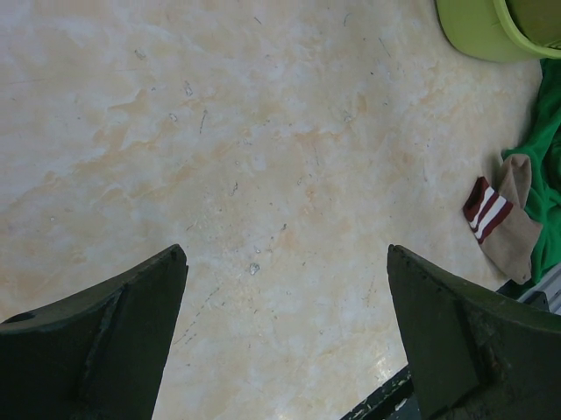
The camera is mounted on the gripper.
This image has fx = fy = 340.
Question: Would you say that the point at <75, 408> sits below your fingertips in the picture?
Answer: Yes.

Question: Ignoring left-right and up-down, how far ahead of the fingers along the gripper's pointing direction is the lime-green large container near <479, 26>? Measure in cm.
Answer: I'd say 31 cm.

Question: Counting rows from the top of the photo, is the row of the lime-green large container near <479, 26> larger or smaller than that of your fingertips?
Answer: The row number is smaller for the lime-green large container near <479, 26>.

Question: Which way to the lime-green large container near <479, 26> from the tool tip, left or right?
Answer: Right for the lime-green large container near <479, 26>.

